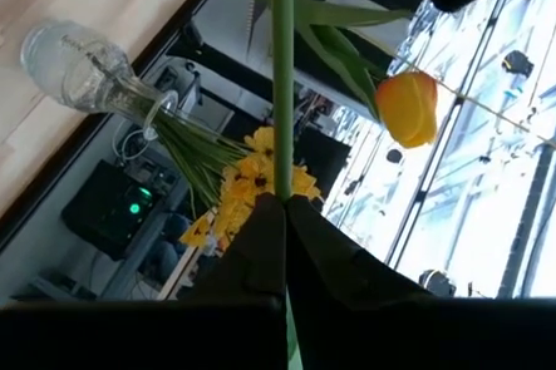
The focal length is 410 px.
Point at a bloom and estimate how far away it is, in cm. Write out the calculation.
Position in the image: (407, 89)
Opposite edges: (406, 73), (406, 147)
Size in pixels = 147 − 73 = 74 px
Real size ≈ 4.0 cm
Distance = focal length × real size ÷ size in pixels = 410 × 4.0 ÷ 74 = 22.2 cm
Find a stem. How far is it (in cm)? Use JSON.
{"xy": [281, 57], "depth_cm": 9.7}
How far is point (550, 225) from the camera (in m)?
3.026
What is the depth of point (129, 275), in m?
2.843
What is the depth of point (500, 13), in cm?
412.4
